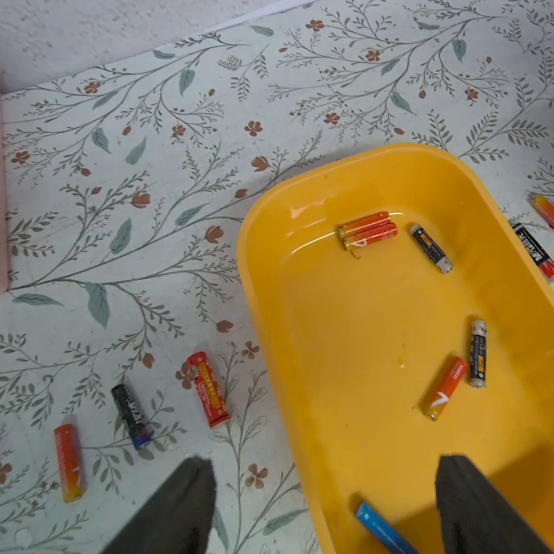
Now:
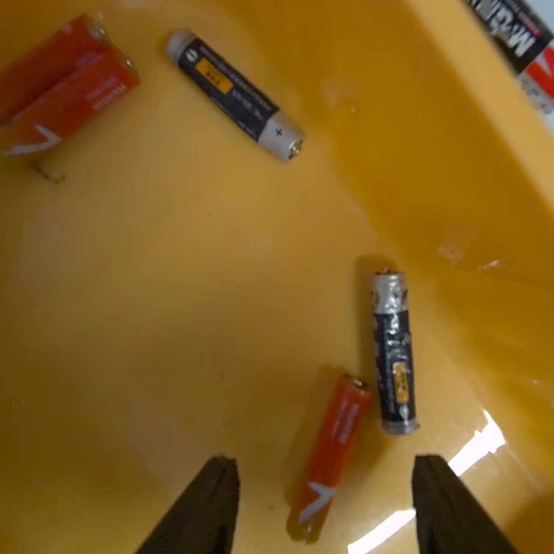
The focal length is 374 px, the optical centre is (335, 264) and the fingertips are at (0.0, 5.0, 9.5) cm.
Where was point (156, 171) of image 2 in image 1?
[396, 264]
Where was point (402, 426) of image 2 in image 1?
[479, 381]
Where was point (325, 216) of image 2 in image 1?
[457, 296]
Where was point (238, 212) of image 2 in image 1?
[423, 286]
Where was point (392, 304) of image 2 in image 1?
[480, 332]
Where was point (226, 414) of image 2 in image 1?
[404, 359]
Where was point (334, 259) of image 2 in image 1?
[458, 313]
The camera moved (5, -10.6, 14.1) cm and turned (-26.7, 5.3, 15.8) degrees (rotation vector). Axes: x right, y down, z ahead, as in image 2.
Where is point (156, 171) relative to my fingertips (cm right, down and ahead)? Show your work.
In image 1: (396, 264)
Lens distortion: small
With the camera's turn undone = (396, 264) rotated by (26.7, -5.3, -15.8) degrees = (337, 65)
Shift in x = 337 - 156 = 181 px
Pixels from centre = 337 - 335 = 2 px
Depth = (focal length * move right - pixels from centre * move ahead) / shift = (374 * 5 - 2 * 14.1) / 181 = (1870 - 28.2) / 181 = 1841.8 / 181 = 10.2 cm
Right of the camera = (x - centre x) * depth / focal length = (156 - 335) * 10.2 / 374 = -4.9 cm
Down from the camera = (y - centre y) * depth / focal length = (171 - 264) * 10.2 / 374 = -2.5 cm
From the fingertips = (right, down, depth) - fingertips = (-4.9, -2.5, 10.2) - (0.0, 5.0, 9.5) = (-4.9, -7.5, 0.7) cm
Between the fingers? no
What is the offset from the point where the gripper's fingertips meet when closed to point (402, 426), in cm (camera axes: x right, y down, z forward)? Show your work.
In image 1: (479, 381)
Lens distortion: small
With the camera's turn undone = (479, 381) rotated by (26.7, -5.3, -15.8) degrees = (441, 167)
Shift in y = 167 - 426 = -259 px
Pixels from centre = 167 - 264 = -97 px
Depth = (focal length * move down - pixels from centre * move ahead) / shift = (374 * (-10.6) - (-97) * 14.1) / (-259) = (-3964.4 - (-1367.7)) / (-259) = -2596.7 / (-259) = 10.0 cm
Right of the camera ≈ 1.8 cm
Down from the camera ≈ 4.1 cm
From the fingertips = (right, down, depth) - fingertips = (1.8, 4.1, 10.0) - (0.0, 5.0, 9.5) = (1.8, -0.9, 0.5) cm
Between the fingers? maybe
